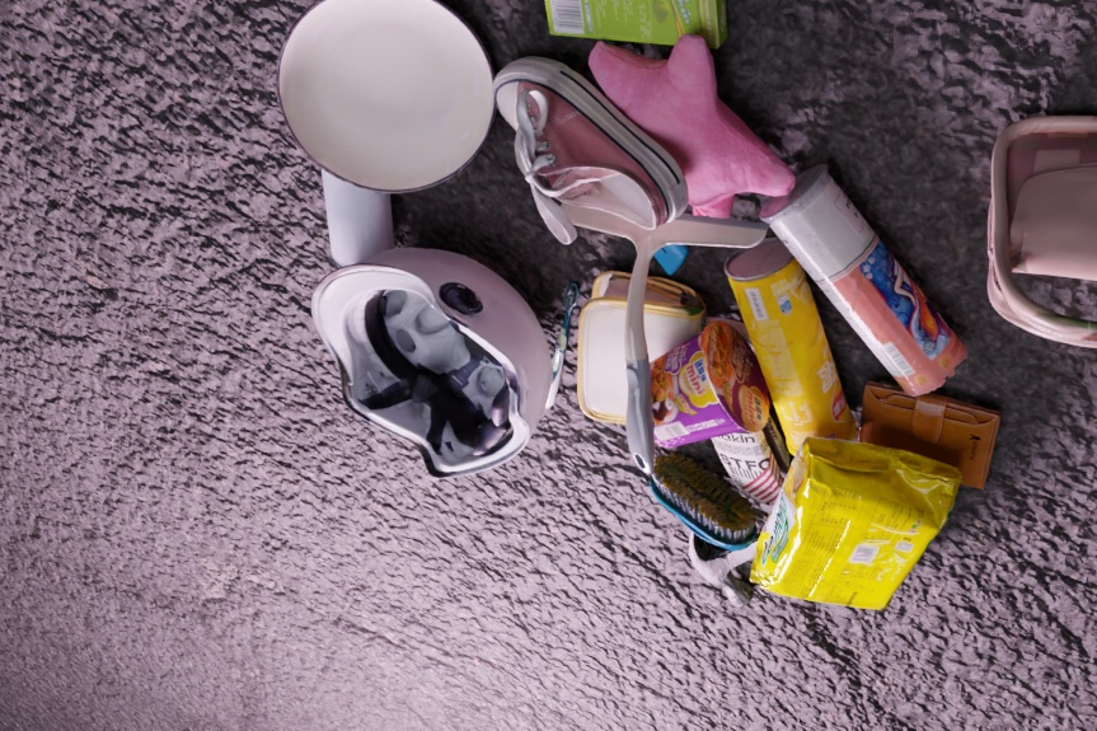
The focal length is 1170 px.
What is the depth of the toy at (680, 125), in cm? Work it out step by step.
Edge pixels: (606, 43), (724, 219)
True size across the line of sight ≈ 18.1 cm
Apparent size = √((724 − 606)² + (219 − 43)²) = 212 px
Distance = focal length × true size / apparent size = 1170 × 18.1 / 212 = 99.9 cm
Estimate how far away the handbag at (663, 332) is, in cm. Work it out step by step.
Edge pixels: (624, 271), (624, 425)
True size across the line of sight ≈ 15.5 cm
Apparent size = 425 − 271 = 154 px
Distance = focal length × true size / apparent size = 1170 × 15.5 / 154 = 117.8 cm
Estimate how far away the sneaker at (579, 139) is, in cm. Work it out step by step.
Edge pixels: (496, 77), (686, 211)
True size across the line of sight ≈ 19.9 cm
Apparent size = √((686 − 496)² + (211 − 77)²) = 232 px
Distance = focal length × true size / apparent size = 1170 × 19.9 / 232 = 100.4 cm
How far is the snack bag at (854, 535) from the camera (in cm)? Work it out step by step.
Edge pixels: (878, 445), (826, 603)
True size across the line of sight ≈ 16.6 cm
Apparent size = √((878 − 826)² + (603 − 445)²) = 166 px
Distance = focal length × true size / apparent size = 1170 × 16.6 / 166 = 117.0 cm
